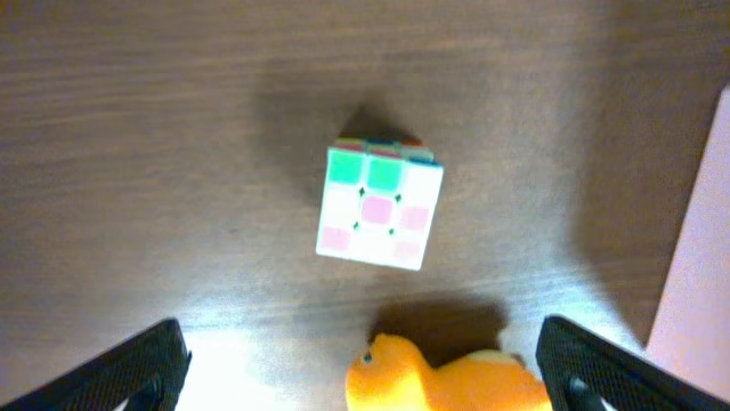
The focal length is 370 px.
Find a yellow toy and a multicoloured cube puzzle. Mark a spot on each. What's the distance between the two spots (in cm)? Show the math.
Yellow toy: at (483, 381), depth ≈ 23.6 cm
Multicoloured cube puzzle: at (383, 171), depth ≈ 18.1 cm
Offset in the image plane ≈ 14.5 cm
Depth offset = 23.6 - 18.1 = 5.5 cm
Total distance = sqrt(offset in the image plane^2 + depth offset^2) = sqrt(14.5^2 + 5.5^2) = 15.5 cm
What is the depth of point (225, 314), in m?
0.279
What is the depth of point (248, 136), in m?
0.237
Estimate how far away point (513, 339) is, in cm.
27.5
